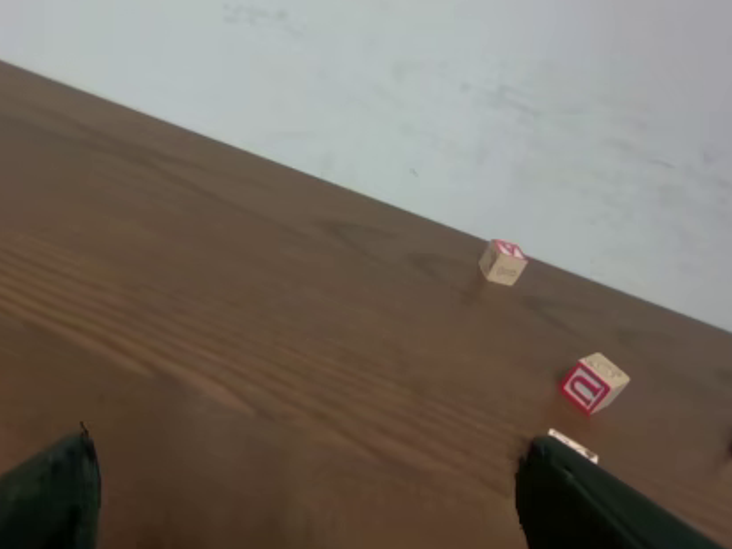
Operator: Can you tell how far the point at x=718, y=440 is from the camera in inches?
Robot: Around 18.5 in
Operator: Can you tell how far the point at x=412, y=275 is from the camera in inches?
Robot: Around 20.0 in
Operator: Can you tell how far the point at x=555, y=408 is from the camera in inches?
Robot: Around 16.7 in
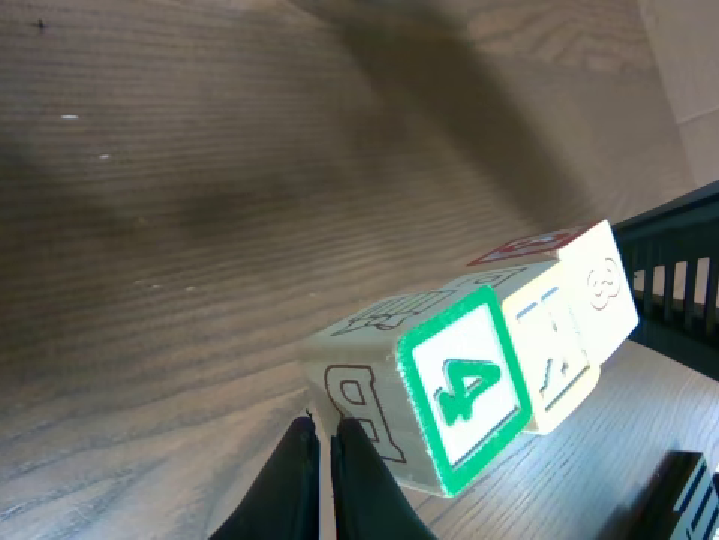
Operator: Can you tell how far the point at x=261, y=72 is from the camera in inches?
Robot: Around 9.2 in
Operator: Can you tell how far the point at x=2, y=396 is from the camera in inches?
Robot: Around 5.5 in
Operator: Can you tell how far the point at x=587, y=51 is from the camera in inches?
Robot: Around 21.8 in
